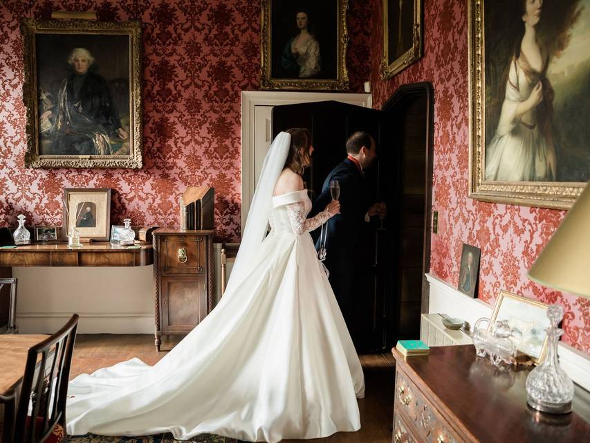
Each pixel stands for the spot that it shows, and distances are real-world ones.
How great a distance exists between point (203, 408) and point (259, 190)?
165cm

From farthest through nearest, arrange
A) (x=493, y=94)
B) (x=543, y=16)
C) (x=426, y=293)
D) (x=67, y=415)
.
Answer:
(x=426, y=293) → (x=67, y=415) → (x=493, y=94) → (x=543, y=16)

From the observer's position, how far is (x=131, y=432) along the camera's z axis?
290cm

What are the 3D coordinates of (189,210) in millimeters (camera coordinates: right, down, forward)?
(-1109, -120, 4850)

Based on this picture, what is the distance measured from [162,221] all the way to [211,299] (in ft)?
3.67

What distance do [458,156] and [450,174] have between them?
172mm

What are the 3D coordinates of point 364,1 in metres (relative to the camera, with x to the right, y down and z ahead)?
(0.77, -2.44, 5.13)

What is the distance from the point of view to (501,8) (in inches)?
96.0

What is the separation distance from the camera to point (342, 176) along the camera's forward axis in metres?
4.23

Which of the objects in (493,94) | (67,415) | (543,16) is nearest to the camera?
(543,16)

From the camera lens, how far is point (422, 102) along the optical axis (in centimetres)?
454

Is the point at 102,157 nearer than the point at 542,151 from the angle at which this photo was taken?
No

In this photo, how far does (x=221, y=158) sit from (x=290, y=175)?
6.25 ft

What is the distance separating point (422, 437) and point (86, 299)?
4472 mm

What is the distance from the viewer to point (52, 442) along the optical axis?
82.5 inches

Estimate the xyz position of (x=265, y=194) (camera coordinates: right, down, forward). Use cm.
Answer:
(-23, -21, 361)

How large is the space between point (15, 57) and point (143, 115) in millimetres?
1508

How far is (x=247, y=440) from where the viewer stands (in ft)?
9.39

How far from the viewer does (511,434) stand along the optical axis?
1432mm

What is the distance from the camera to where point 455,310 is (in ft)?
10.2

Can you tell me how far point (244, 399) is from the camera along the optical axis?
3097 millimetres

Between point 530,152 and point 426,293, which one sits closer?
point 530,152

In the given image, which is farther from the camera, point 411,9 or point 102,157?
point 102,157
